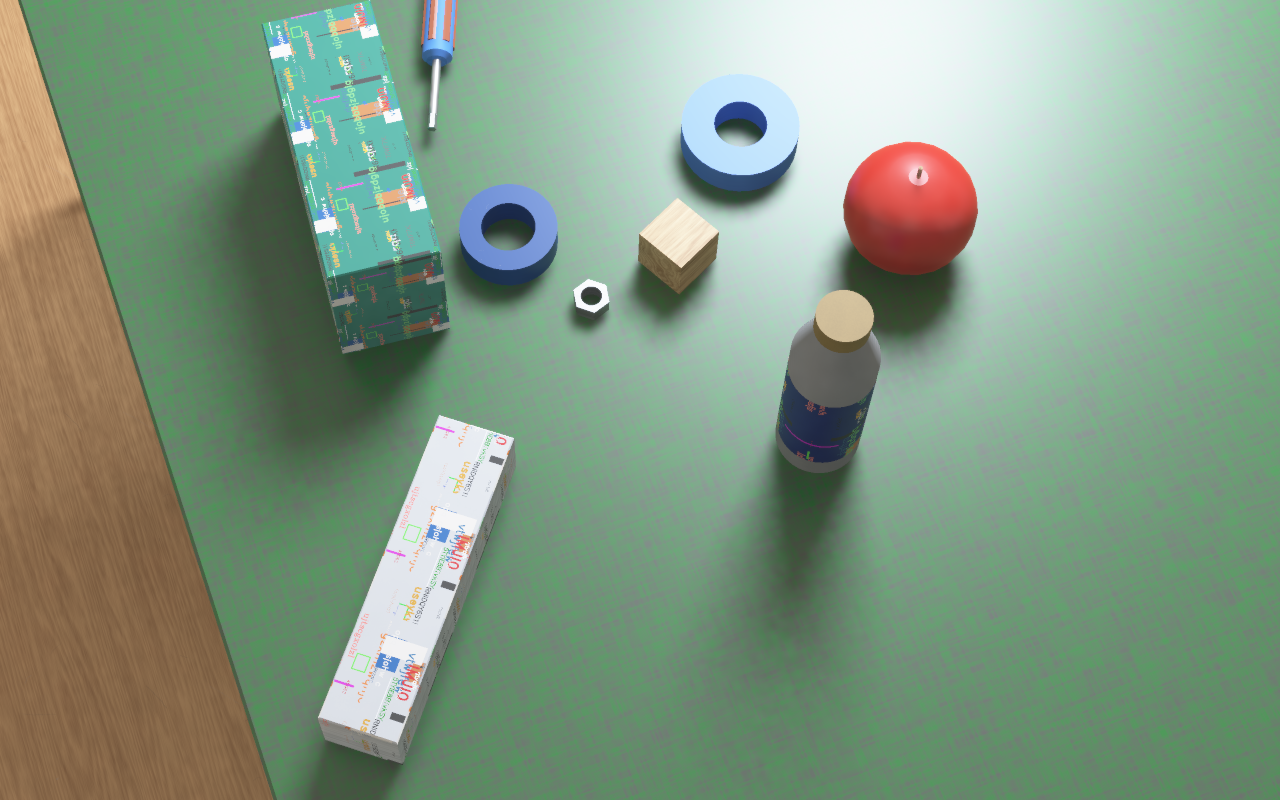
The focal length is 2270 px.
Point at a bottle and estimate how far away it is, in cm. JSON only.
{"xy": [828, 384], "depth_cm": 119.2}
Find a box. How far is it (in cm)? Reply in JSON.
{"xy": [418, 591], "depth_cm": 121.2}
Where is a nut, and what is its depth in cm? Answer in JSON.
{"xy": [591, 309], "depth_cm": 132.0}
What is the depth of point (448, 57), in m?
1.388
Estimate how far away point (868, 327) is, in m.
1.163
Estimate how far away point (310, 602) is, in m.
1.251
